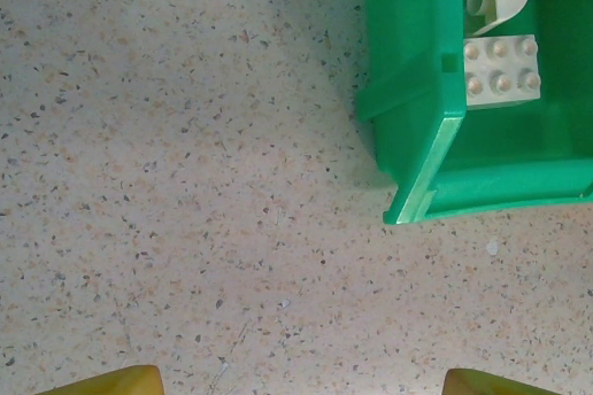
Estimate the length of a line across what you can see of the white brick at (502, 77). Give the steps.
Physical size ≈ 3.2 cm
Opposite edges: (500, 37), (504, 103)
Size in pixels = √((504 - 500)² + (103 - 37)²) = 66 px
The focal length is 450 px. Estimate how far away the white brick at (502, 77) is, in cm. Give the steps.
Distance = focal length × physical size / size in pixels = 450 × 3.2 / 66 = 21.8 cm
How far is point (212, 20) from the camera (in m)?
0.205
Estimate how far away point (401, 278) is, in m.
0.233
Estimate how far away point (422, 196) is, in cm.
18.6
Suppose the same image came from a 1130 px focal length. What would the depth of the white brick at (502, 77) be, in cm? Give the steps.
Distance = focal length × physical size / size in pixels = 1130 × 3.2 / 66 = 54.8 cm
